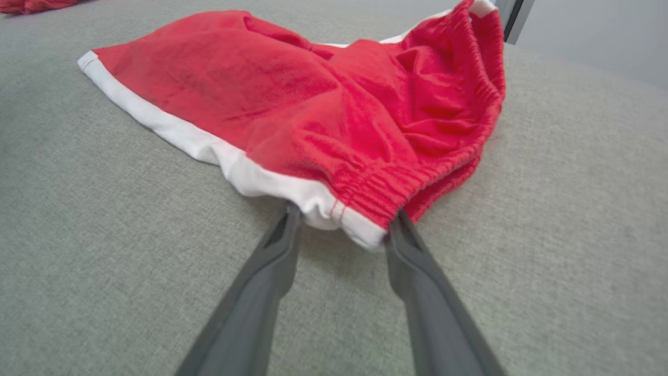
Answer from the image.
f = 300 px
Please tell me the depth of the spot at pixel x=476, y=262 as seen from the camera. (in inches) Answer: 5.1 inches
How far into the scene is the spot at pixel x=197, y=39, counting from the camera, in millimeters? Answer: 185 millimeters
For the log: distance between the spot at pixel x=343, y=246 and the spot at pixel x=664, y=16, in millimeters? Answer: 677 millimeters
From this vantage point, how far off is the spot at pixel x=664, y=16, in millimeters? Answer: 425 millimeters
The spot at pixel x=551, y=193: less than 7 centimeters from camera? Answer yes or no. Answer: no
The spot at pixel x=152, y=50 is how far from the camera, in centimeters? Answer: 20.3 centimeters
